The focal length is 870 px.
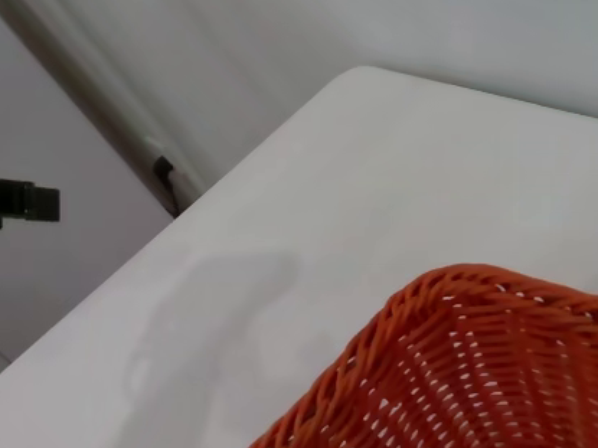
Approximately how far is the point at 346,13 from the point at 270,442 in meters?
0.41

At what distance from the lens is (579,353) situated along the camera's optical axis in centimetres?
29.9

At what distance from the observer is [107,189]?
5.016 ft

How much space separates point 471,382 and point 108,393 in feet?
0.90

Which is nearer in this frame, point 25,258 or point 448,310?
point 448,310

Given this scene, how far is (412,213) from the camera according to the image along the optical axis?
0.51m

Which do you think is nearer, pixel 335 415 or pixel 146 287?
pixel 335 415

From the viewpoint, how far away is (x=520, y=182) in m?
0.48

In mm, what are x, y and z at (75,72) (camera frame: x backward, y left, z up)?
(-1510, 375, 256)

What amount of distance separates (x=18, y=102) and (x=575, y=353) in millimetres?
1247

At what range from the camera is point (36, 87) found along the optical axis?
4.654 feet

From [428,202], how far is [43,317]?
3.620 ft

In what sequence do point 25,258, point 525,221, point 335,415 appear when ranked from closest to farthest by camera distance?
point 335,415 < point 525,221 < point 25,258

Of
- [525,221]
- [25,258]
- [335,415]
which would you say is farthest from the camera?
[25,258]

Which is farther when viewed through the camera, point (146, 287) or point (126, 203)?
point (126, 203)

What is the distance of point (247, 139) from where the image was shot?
1.11m

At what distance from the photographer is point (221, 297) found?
21.84 inches

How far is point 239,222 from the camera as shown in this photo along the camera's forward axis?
60.9 cm

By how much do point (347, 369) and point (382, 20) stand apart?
35.5 cm

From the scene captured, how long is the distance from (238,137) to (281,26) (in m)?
0.38

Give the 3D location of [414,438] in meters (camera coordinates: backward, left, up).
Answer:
(-0.339, -0.045, -0.083)

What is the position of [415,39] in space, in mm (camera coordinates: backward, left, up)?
(-600, -81, 128)

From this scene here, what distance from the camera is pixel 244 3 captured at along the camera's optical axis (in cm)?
79.2
